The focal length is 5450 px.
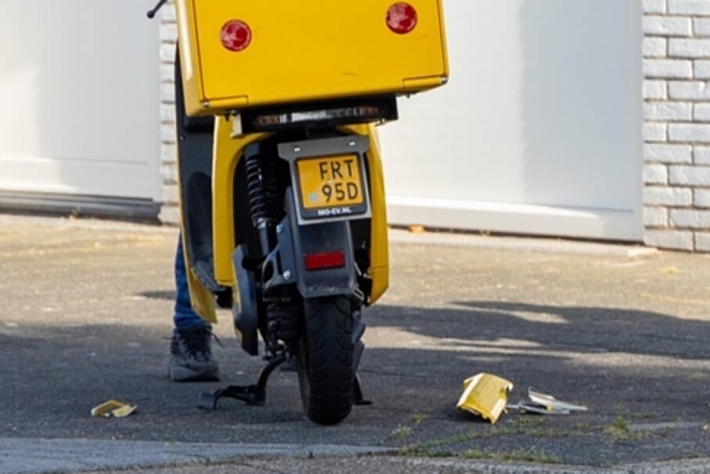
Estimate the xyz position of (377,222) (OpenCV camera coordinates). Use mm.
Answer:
(65, -42, 15475)

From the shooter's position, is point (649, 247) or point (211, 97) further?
point (649, 247)

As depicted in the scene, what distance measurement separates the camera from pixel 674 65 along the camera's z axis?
2374 centimetres

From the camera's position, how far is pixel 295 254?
14.9 meters

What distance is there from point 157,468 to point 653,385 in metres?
3.36

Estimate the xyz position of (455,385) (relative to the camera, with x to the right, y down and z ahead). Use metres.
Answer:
(0.32, 0.47, 17.34)

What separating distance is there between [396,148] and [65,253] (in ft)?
6.37

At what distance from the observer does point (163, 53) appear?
1037 inches

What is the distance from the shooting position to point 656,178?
2395cm

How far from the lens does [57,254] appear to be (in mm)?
24529

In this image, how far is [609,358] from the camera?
18402 millimetres

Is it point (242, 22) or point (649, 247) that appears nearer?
point (242, 22)

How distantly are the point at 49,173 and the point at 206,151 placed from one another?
1126 cm

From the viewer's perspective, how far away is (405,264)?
23566mm

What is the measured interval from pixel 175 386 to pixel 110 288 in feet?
16.1

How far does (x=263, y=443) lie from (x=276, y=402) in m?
1.64

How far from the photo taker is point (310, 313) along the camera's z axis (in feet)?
48.8

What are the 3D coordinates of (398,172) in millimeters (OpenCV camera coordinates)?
(205, -306, 25872)

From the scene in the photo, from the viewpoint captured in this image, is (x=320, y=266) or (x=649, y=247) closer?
(x=320, y=266)

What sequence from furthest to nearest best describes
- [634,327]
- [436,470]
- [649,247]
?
[649,247] → [634,327] → [436,470]

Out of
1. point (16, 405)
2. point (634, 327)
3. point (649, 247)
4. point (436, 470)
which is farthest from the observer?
point (649, 247)

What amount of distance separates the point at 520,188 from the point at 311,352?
1002cm

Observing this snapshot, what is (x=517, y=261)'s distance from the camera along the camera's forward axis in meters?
23.7
